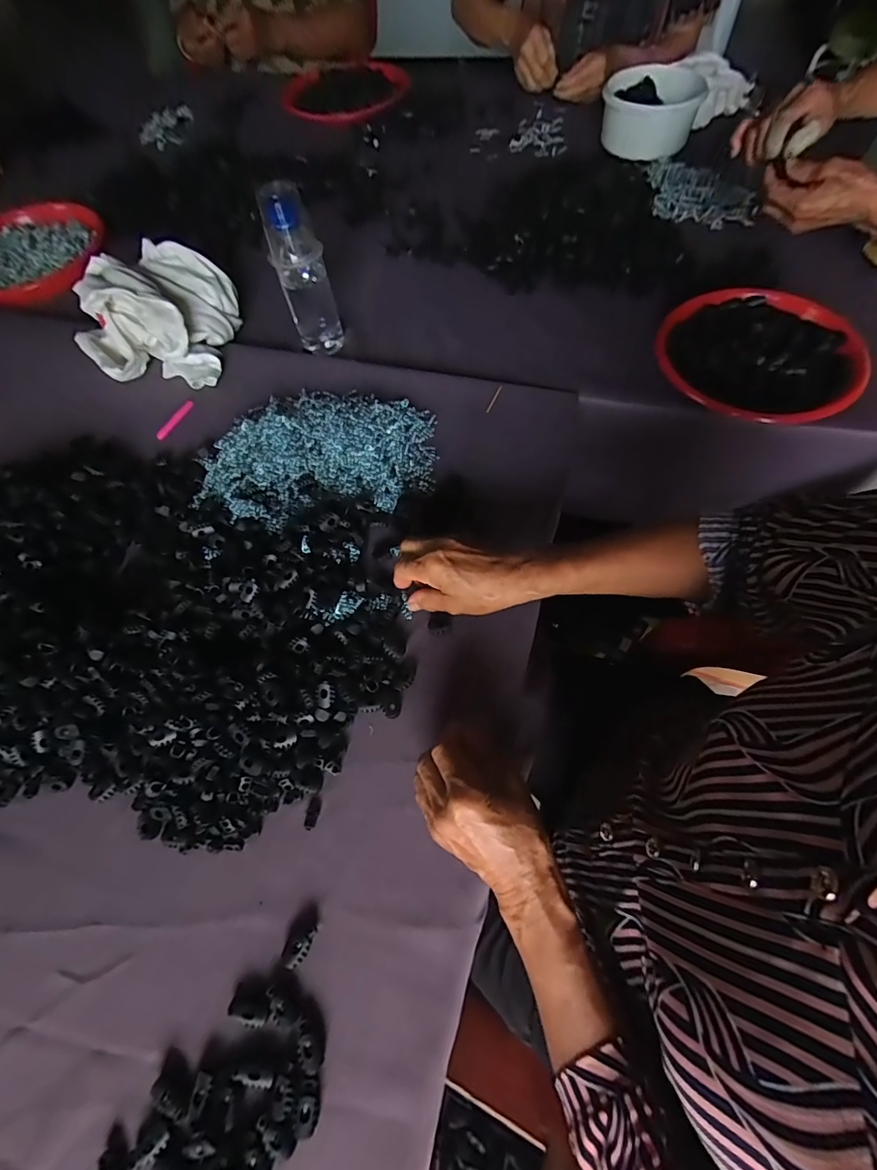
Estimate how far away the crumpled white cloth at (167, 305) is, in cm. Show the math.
Edge pixels: (81, 310), (239, 310)
Physical size ≈ 20.6 cm
Size in the image = 239 − 81 = 158 px
Focal length ≈ 480 px
Distance from the camera = focal length × physical size ÷ size in the image = 480 × 20.6 ÷ 158 = 62.6 cm
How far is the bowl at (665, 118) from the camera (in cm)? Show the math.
Edge pixels: (602, 97), (706, 97)
Physical size ≈ 17.8 cm
Size in the image = 706 − 602 = 104 px
Distance from the camera = focal length × physical size ÷ size in the image = 480 × 17.8 ÷ 104 = 82.2 cm
